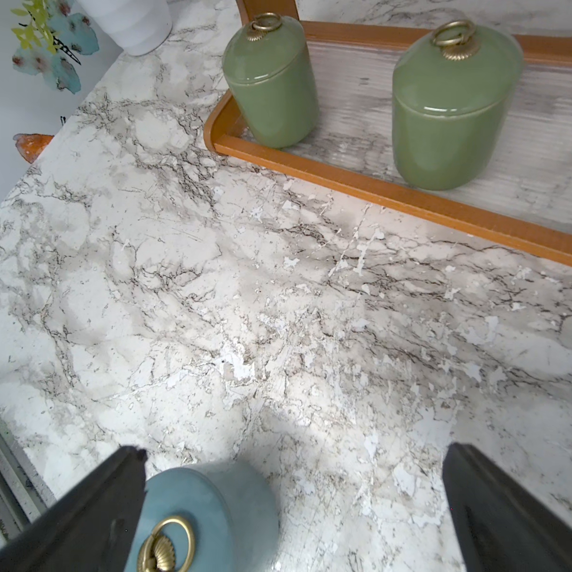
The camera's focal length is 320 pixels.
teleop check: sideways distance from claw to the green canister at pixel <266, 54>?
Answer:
2.3 centimeters to the left to line up with the green canister at pixel <266, 54>.
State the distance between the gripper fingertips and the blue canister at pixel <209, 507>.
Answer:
9.7 centimeters.
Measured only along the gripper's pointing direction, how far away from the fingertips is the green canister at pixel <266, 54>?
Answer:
About 23.9 centimeters.
